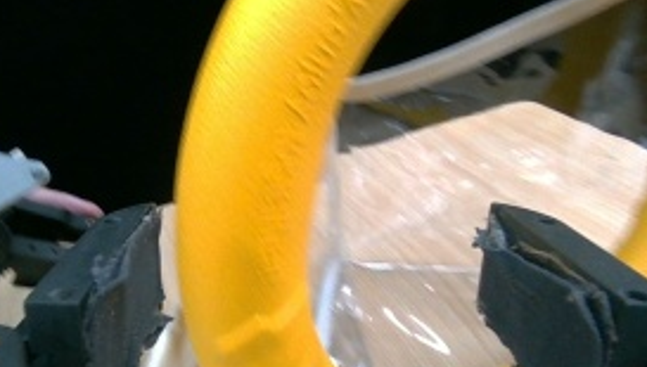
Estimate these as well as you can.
Calculate the distance from the surface at [321, 273] to the surface at [110, 138].
(1) 2466 mm
(2) 1120 mm
(3) 1662 mm
(4) 755 mm
-> (4)
Calculate the distance from the surface at [460, 278] to the surface at [387, 192].
(1) 257 mm
(2) 123 mm
-> (2)
Calculate the distance from the surface at [321, 301] to the surface at [162, 69].
(1) 402 mm
(2) 127 mm
(3) 226 mm
(4) 715 mm
-> (4)
What's the z-distance of the surface at [321, 273] from the camera?
(1) 390 mm
(2) 230 mm
-> (1)
How far away from the viewer does the surface at [387, 192] sit?
(1) 265 mm
(2) 476 mm
-> (2)
